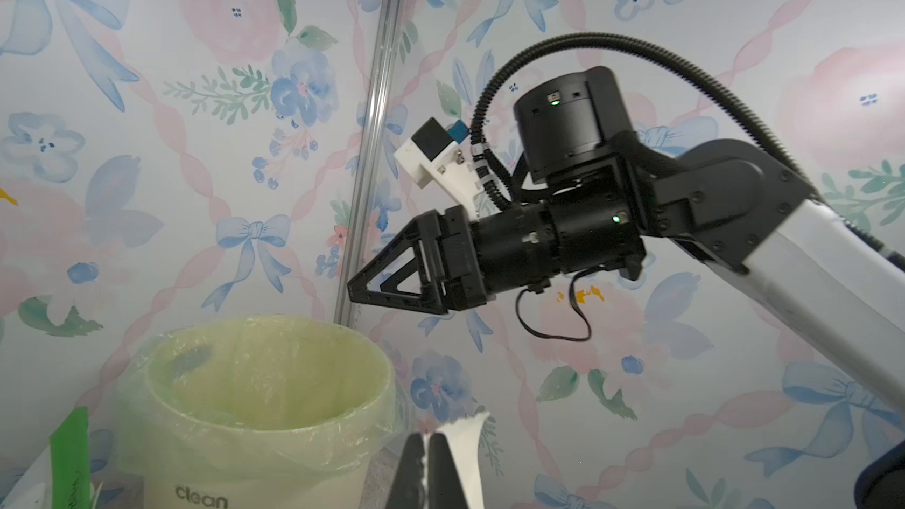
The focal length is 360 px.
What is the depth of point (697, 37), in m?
0.514
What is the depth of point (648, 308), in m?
0.556
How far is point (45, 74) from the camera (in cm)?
41.6
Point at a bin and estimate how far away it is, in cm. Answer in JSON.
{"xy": [257, 403], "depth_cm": 50.6}
